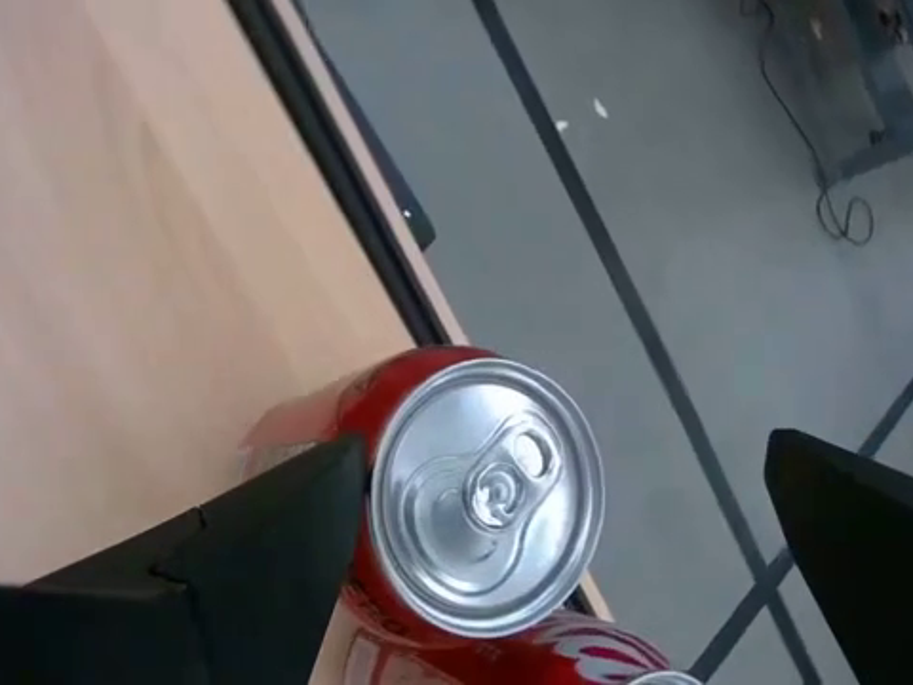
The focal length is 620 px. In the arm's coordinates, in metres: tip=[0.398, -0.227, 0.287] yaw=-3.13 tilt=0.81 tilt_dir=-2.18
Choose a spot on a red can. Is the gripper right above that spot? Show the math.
Red can: pixel (476, 499)
Where the gripper would land: (509, 459)
Offset right in the image ≈ -0.007 m
Offset up in the image ≈ -0.008 m
Image right, in the arm's axes = (cos(yaw), sin(yaw)) = (cos(-3.13), sin(-3.13)) = (-1.000, -0.012)
Image up, in the arm's axes = (-sin(yaw), cos(yaw)) = (0.012, -1.000)
Move = offset right × image right + offset up × image up = -0.007 × (-1.000, -0.012) + (-0.008) × (0.012, -1.000) = (0.007, 0.008) m
Target = tip + move = (0.398, -0.227) + (0.007, 0.008) = (0.405, -0.219) m
Distance to move = √(0.007² + 0.008²) = 0.011 m
Lined up (within 0.02 m)? 0.011 < 0.02, so yes
